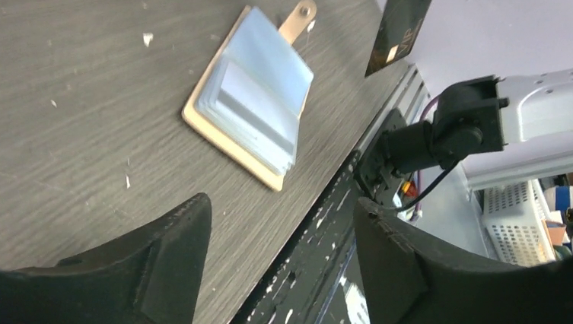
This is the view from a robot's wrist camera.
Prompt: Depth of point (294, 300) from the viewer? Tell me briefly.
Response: Looks like 26.8 centimetres.

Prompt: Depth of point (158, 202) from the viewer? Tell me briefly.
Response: Looks like 20.7 centimetres.

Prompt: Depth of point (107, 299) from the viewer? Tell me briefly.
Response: Looks like 6.3 centimetres.

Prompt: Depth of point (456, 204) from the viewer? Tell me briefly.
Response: Looks like 63.0 centimetres.

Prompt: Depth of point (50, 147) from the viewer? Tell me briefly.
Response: Looks like 17.2 centimetres.

